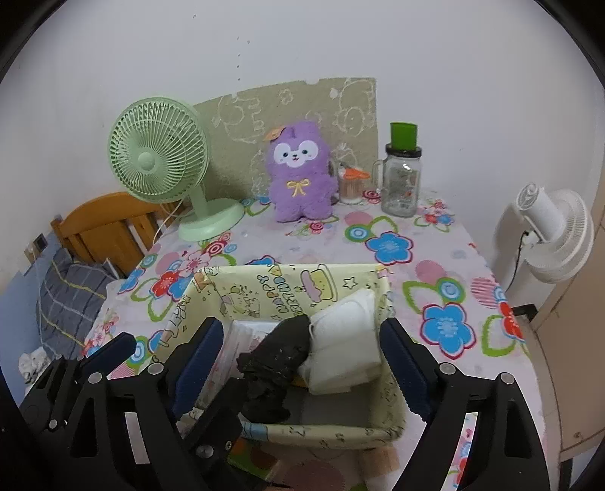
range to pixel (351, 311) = 19.0cm
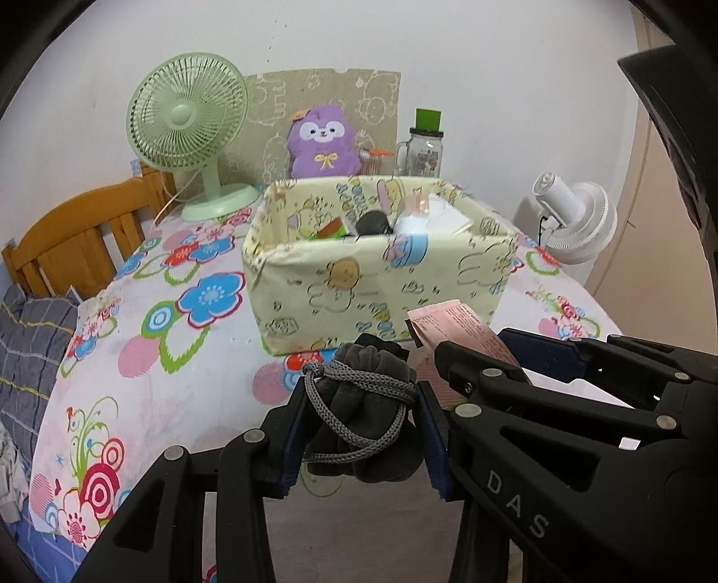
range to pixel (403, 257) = 16.6cm
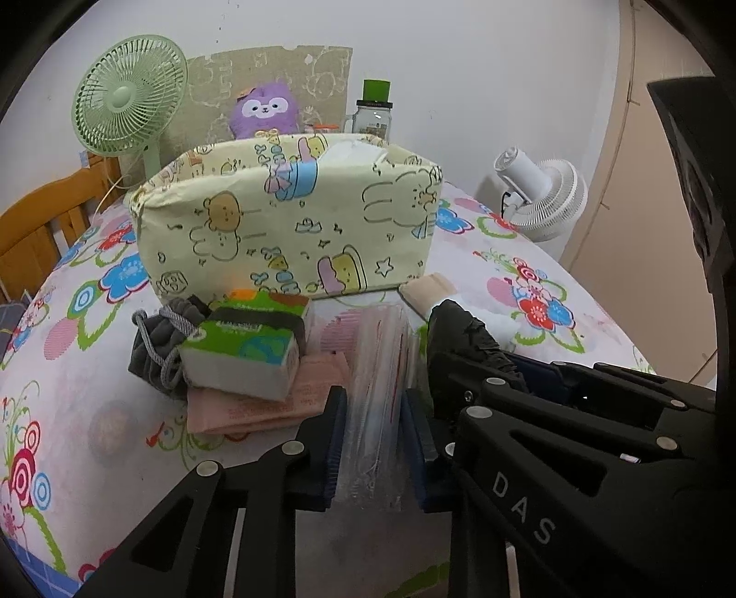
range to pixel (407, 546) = 9.5cm
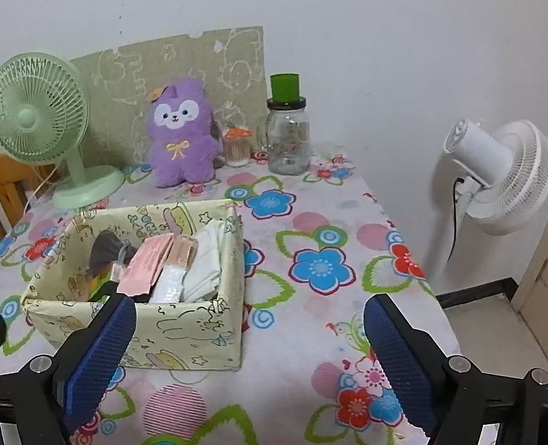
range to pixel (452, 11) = 55.2cm
